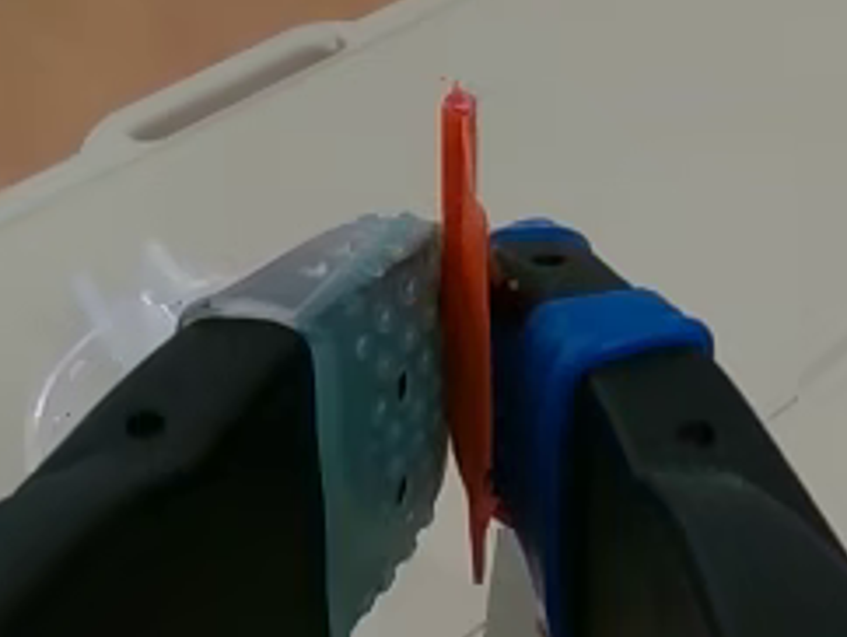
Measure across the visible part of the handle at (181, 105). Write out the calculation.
Actual size ≈ 12.7 cm
Opposite edges: (94, 149), (344, 24)
Apparent size = √((344 - 94)² + (149 - 24)²) = 280 px
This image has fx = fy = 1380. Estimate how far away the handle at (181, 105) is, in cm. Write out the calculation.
Depth = focal length · actual size / apparent size = 1380 · 12.7 / 280 = 62.6 cm
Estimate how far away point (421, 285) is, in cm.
11.9
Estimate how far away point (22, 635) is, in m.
0.070
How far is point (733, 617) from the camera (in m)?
0.072
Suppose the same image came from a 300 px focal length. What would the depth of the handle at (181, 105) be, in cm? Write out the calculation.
Depth = focal length · actual size / apparent size = 300 · 12.7 / 280 = 13.6 cm
